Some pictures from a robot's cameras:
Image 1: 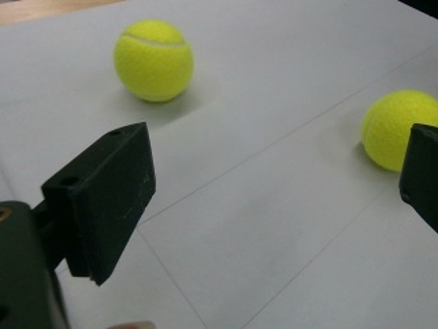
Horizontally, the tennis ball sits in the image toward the left.
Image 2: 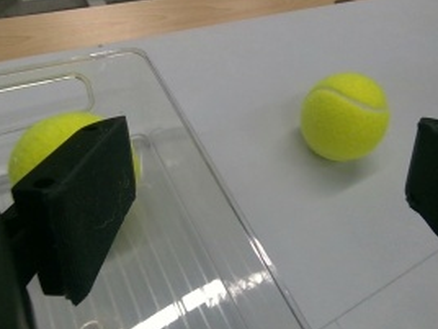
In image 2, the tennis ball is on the right.
